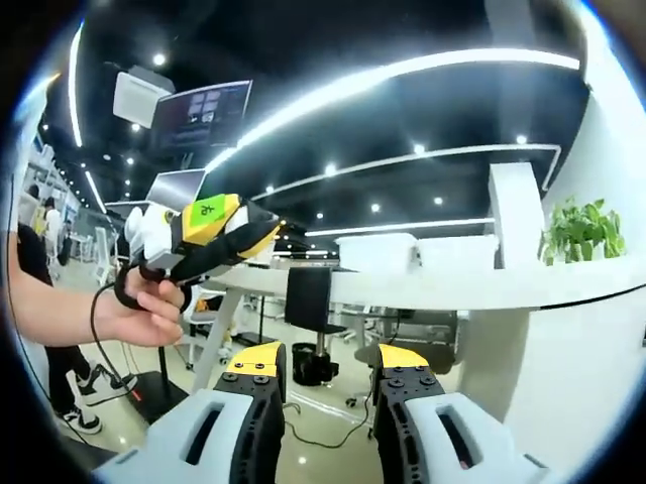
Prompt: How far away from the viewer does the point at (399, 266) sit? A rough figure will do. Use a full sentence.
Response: Relative to the camera, the point at (399, 266) sits at a depth of 1003 mm.

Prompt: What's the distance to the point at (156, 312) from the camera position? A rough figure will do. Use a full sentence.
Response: The point at (156, 312) appears at a camera distance of 154 mm.

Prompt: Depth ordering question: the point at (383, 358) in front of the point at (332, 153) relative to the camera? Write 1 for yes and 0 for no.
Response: 1

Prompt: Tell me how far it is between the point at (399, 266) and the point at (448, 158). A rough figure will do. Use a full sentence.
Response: Measured point to point, the point at (399, 266) and the point at (448, 158) are 2772 mm apart.

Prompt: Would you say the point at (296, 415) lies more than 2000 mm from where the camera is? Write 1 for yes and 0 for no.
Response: 0

